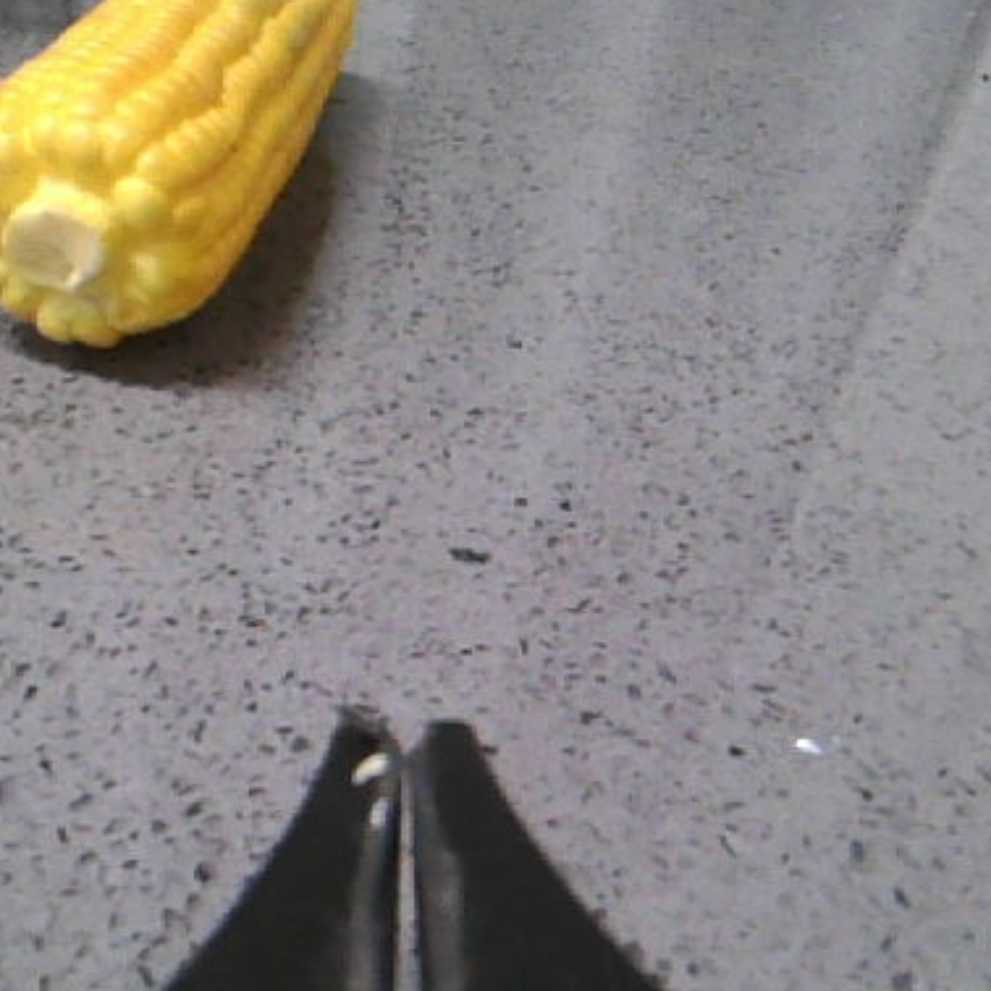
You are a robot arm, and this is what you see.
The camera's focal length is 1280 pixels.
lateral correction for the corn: left
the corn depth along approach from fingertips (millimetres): 108
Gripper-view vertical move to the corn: up
